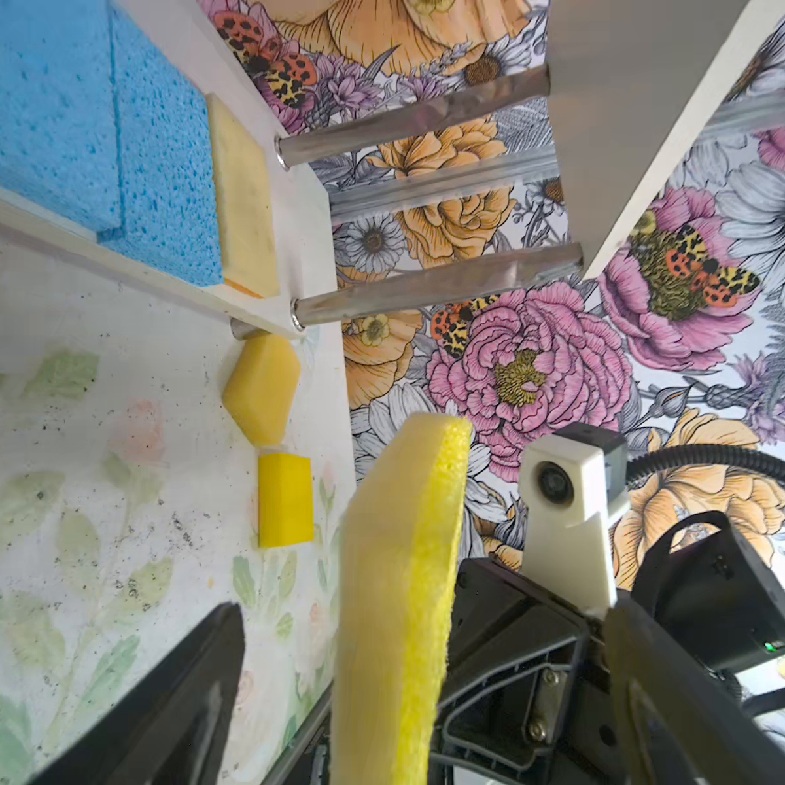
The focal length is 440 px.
Q1. Tell me, which is farther from the gripper's fingertips: the golden yellow sponge near <243, 191> or the blue sponge near <12, 110>?
A1. golden yellow sponge

Q2. which direction in depth does the rough yellow sponge near <261, 385> travel to get to the blue sponge near <12, 110>: farther from the camera or closer to it?
A2. closer

Q3. In which horizontal direction in the image must the rough yellow sponge near <261, 385> be moved to line up with the gripper?
A3. right

Q4. Tell me whether the small-looking yellow sponge near <282, 470> has to head closer to the camera or farther from the camera to reach the blue sponge near <12, 110>.
A4. closer

